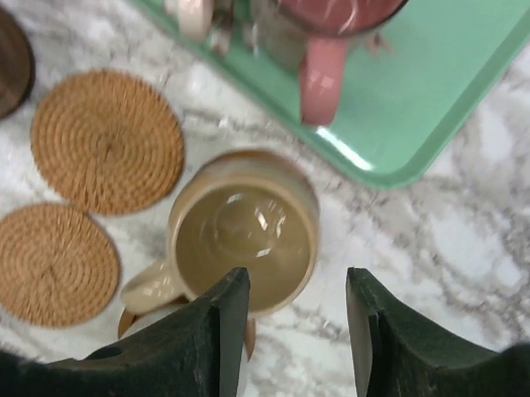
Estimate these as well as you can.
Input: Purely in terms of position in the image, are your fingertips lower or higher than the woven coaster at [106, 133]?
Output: lower
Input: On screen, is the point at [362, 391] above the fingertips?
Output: no
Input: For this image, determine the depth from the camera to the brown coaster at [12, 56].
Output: 274 mm
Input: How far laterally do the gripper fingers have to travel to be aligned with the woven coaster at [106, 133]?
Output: left 146 mm
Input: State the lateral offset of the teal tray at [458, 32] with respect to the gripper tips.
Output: right 127 mm
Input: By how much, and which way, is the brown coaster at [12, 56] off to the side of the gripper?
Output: left 202 mm
